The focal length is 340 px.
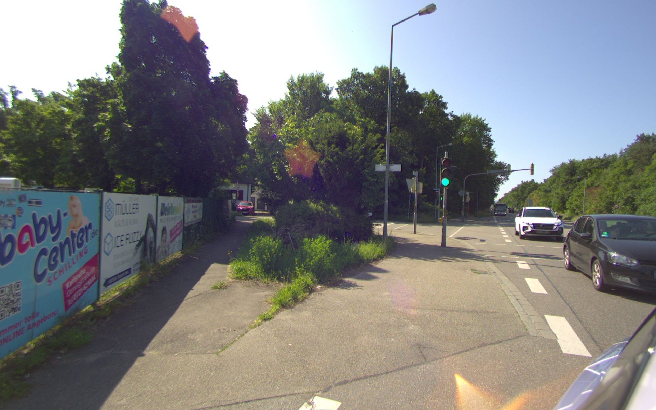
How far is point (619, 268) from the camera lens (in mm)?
5911

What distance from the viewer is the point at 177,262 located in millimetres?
8064

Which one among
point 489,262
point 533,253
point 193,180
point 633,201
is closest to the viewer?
point 489,262

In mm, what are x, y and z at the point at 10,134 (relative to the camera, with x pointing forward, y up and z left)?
(20991, 3941, 19384)

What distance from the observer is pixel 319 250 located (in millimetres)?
6760

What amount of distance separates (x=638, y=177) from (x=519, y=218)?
5189 cm

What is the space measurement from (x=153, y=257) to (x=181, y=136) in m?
8.94

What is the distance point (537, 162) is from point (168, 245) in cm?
3929

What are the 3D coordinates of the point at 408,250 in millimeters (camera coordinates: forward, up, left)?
(11624, -1638, -2907)

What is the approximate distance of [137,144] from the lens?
15.3 meters

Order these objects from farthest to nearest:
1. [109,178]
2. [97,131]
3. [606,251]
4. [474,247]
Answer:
[109,178] → [97,131] → [474,247] → [606,251]

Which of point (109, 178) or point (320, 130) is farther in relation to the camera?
point (109, 178)

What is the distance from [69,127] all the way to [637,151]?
7278 centimetres

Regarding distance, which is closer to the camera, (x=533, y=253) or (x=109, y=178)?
(x=533, y=253)

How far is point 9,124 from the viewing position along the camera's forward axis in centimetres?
2199

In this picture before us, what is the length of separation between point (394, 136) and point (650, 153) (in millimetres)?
40759

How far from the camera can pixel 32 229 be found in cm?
320

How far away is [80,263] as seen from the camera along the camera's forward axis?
13.4ft

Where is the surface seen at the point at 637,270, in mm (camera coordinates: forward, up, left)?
(5690, -1125, -5262)

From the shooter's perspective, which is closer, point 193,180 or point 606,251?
point 606,251

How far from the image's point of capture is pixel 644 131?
177 ft

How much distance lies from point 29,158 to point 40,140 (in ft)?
4.03

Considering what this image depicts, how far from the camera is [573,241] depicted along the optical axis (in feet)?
27.4
